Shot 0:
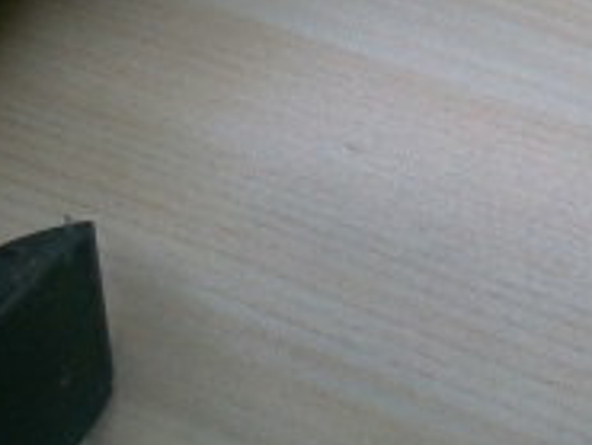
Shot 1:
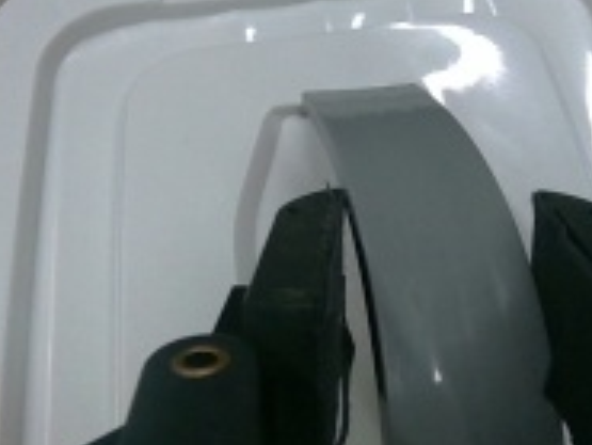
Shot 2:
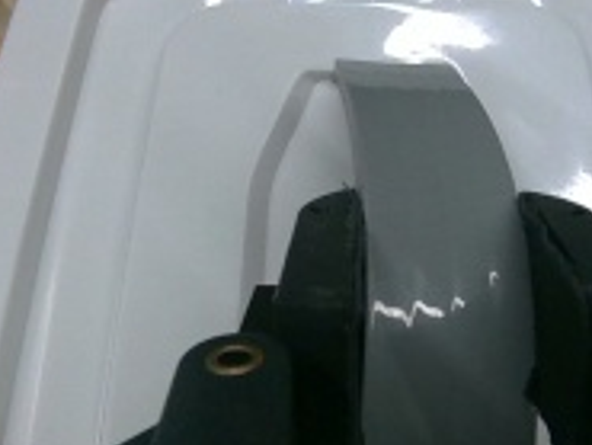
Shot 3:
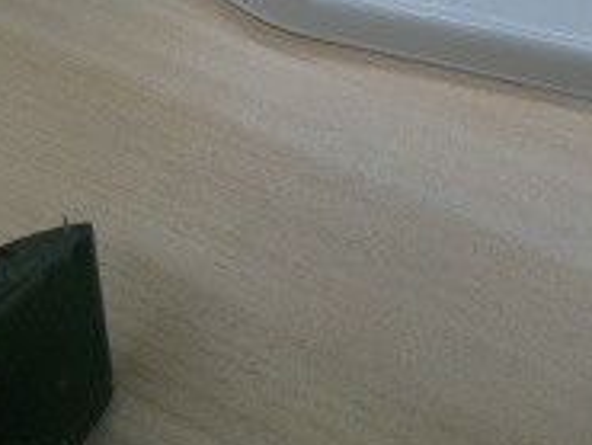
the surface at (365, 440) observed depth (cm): 9.3
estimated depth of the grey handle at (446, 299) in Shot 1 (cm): 9.1
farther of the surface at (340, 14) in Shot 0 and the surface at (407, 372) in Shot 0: surface at (340, 14) in Shot 0
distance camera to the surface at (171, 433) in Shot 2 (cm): 6.3
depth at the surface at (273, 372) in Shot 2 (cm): 7.0
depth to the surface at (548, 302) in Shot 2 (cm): 8.7
